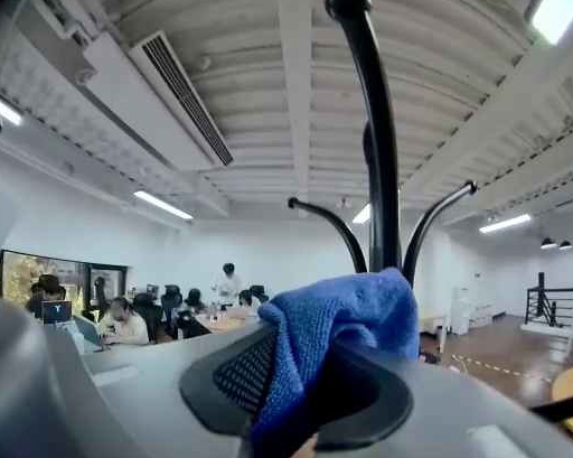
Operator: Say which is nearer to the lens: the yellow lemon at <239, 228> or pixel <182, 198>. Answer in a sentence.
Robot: I can't answer that: there isn't a yellow lemon in the photo.
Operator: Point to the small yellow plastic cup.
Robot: I can't tell, because I don't see any small yellow plastic cup.
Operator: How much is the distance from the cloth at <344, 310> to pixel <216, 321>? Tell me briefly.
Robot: roughly 8.2 feet
